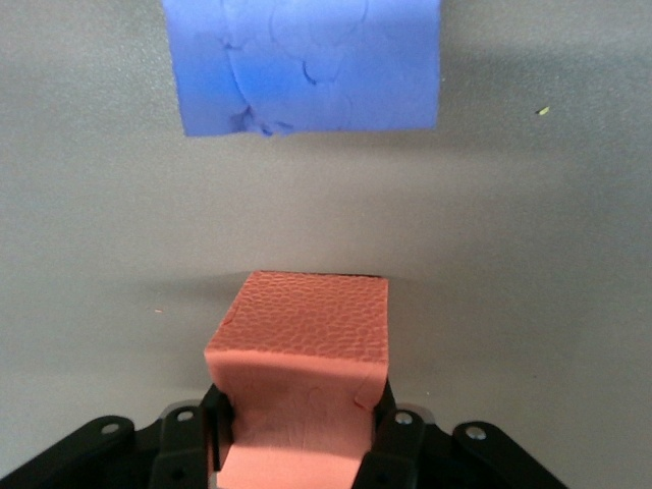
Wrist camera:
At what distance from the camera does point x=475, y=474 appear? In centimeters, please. Approx. 9.7 cm
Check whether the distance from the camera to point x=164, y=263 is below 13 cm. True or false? False
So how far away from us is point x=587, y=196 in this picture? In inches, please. Approx. 6.0 in
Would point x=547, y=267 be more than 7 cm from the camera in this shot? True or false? True
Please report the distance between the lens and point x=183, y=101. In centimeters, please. Approx. 9.0 cm
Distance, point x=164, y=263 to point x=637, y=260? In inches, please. Approx. 7.9 in
